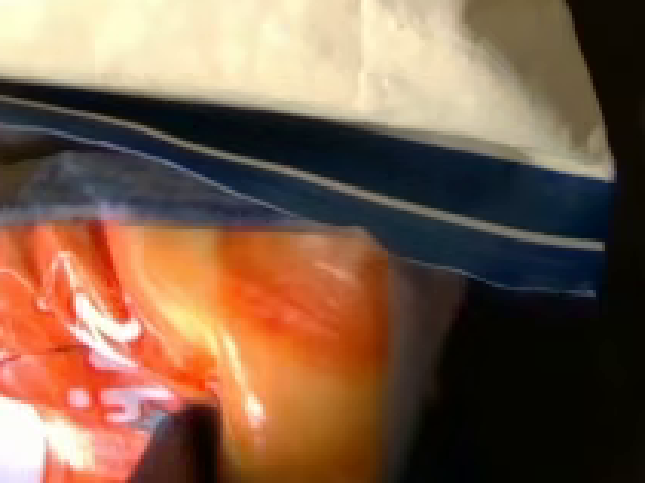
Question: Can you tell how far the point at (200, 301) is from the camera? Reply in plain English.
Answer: The depth of the point at (200, 301) is 82mm.

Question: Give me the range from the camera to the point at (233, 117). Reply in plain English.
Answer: The camera is separated from the point at (233, 117) by 81mm.

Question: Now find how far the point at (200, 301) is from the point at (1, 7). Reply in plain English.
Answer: A straight line from the point at (1, 7) to the point at (200, 301) would be 28mm long.

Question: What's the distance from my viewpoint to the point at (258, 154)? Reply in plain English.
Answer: The point at (258, 154) is at a depth of 81mm.

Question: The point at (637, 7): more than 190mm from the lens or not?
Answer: no

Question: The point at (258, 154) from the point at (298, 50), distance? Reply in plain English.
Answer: The Euclidean distance from the point at (258, 154) to the point at (298, 50) measures 11mm.

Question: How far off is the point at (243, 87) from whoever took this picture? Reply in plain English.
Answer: Looking through the camera, the point at (243, 87) is about 77mm away.

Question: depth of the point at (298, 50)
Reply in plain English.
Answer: The depth of the point at (298, 50) is 72mm.

